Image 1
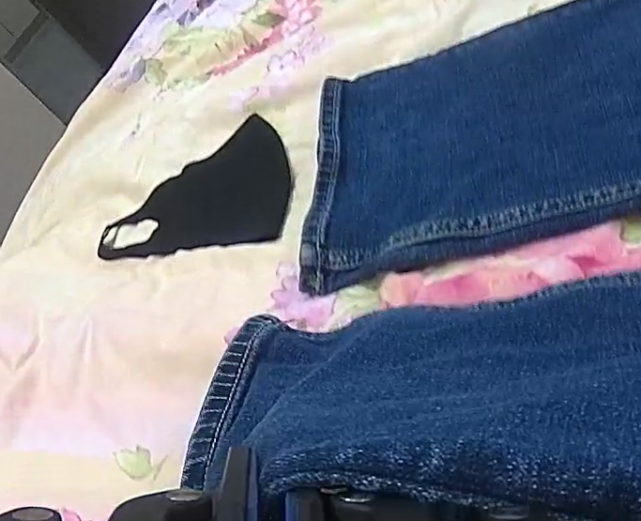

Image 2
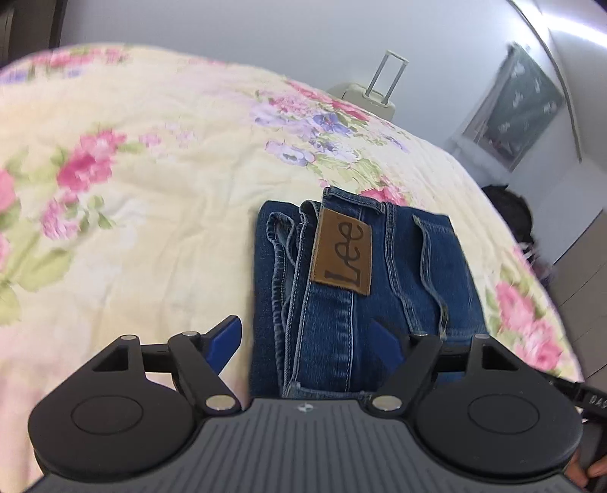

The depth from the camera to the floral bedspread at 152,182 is 26.6cm.
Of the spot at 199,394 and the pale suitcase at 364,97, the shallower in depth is the spot at 199,394.
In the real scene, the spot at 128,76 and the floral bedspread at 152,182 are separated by 41.9cm, point to point.
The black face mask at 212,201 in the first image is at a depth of 46.7cm.
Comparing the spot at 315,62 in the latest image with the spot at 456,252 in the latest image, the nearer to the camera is the spot at 456,252 in the latest image.
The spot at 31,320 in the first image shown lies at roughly 46.6cm from the camera.
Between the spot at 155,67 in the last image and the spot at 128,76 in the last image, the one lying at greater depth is the spot at 155,67 in the last image.
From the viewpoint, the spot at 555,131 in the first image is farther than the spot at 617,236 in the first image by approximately 5.7cm.
